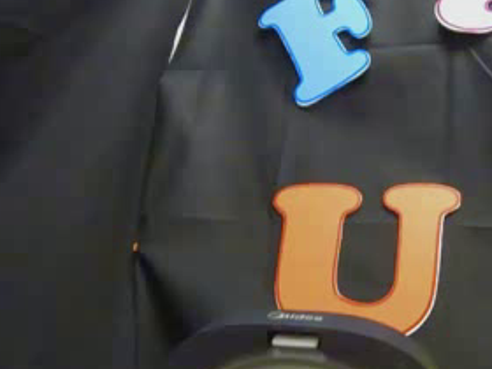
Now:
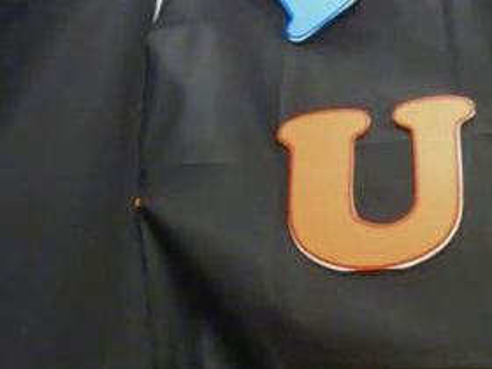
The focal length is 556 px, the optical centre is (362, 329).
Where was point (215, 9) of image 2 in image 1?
[229, 58]
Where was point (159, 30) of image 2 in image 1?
[173, 73]
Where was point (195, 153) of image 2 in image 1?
[194, 207]
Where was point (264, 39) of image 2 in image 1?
[272, 99]
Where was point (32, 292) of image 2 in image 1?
[28, 326]
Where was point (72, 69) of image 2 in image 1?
[86, 108]
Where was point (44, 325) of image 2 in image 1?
[36, 358]
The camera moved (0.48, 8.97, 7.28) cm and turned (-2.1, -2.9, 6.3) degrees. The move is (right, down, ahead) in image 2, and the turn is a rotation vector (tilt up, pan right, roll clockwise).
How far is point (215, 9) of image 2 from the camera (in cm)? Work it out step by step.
Same point in image 1: (229, 58)
Lens distortion: too large to triangulate
Depth ≈ 88.7 cm
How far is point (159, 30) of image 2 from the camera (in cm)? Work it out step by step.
Same point in image 1: (173, 73)
Lens distortion: too large to triangulate
Depth ≈ 89.5 cm
